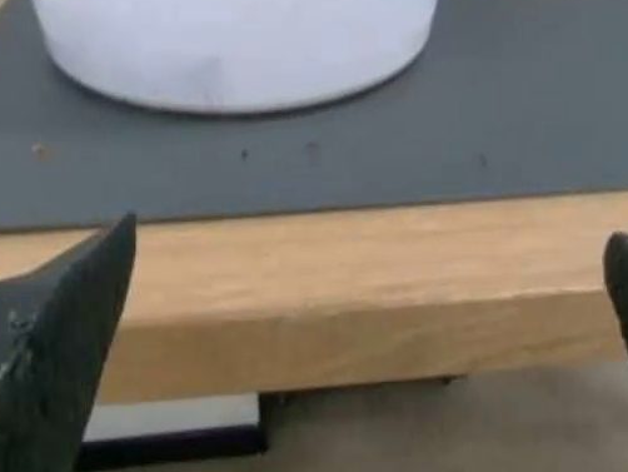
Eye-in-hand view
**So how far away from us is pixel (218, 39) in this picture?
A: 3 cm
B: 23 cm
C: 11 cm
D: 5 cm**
B

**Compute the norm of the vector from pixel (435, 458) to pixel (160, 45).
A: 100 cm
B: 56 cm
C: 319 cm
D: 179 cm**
A

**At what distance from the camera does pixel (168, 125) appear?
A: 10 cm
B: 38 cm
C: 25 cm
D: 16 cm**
C

